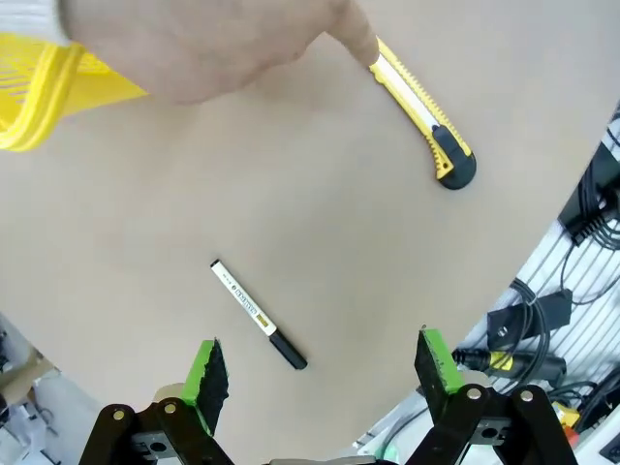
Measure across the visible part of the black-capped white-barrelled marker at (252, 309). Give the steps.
Actual span ≈ 13.9 cm
Opposite edges: (212, 262), (304, 369)
Span in the image = √((304 − 212)² + (369 − 262)²) = 141 px
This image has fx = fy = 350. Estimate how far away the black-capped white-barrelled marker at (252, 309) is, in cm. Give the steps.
Depth = focal length × actual span ÷ span in the image = 350 × 13.9 ÷ 141 = 34.5 cm
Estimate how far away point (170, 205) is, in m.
0.313
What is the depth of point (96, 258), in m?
0.340
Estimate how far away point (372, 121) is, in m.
0.273
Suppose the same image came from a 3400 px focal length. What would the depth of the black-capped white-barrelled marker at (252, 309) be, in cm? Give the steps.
Depth = focal length × actual span ÷ span in the image = 3400 × 13.9 ÷ 141 = 335.2 cm
